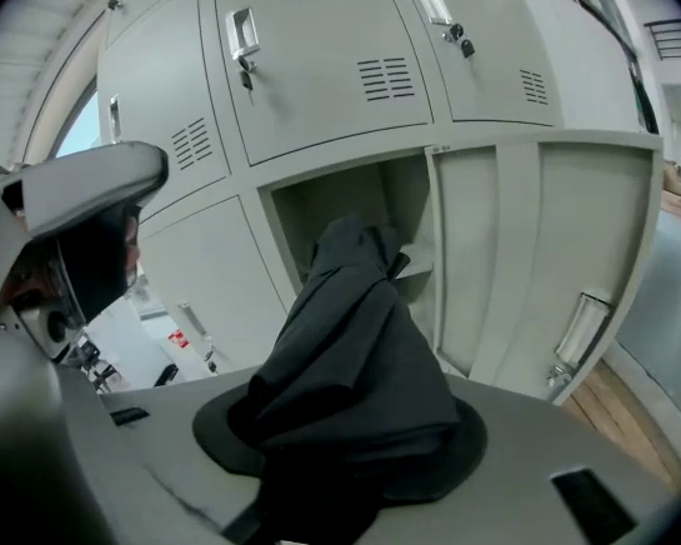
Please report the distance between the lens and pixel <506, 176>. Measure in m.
0.139 m.

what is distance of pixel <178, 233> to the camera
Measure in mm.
259 mm.

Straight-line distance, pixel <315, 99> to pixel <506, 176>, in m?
0.240 m.

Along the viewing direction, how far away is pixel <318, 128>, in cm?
20.3 cm.

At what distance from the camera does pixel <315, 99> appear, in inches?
7.3 in.

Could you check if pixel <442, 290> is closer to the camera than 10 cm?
No.

